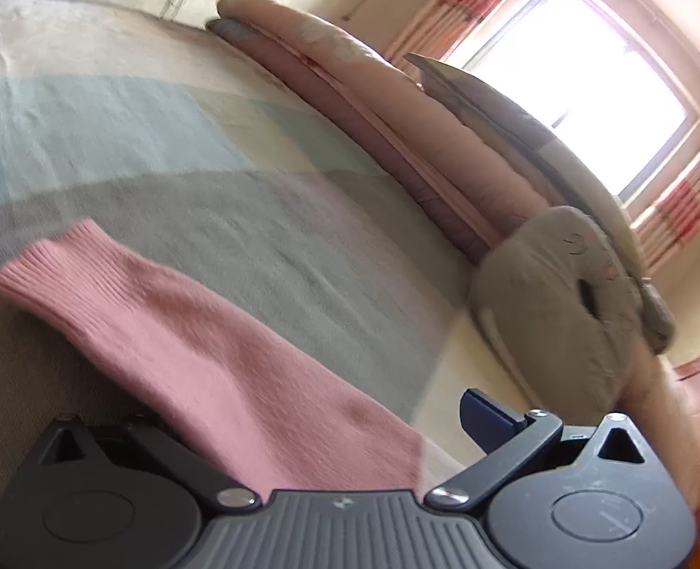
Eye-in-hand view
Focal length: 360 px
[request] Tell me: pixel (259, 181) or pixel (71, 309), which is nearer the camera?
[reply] The nearer one is pixel (71, 309).
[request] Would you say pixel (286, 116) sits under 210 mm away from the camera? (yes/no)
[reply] no
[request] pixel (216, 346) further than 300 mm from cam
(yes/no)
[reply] no
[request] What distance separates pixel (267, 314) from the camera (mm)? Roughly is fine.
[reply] I'd say 198 mm.
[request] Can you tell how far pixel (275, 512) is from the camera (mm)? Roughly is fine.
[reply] Its depth is about 54 mm.
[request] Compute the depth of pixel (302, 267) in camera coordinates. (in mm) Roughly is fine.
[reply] Close to 255 mm.
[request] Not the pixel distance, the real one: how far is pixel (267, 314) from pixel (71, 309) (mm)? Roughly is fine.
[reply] Best guess: 111 mm.
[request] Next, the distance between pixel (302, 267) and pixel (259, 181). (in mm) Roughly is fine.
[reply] My estimate is 102 mm.
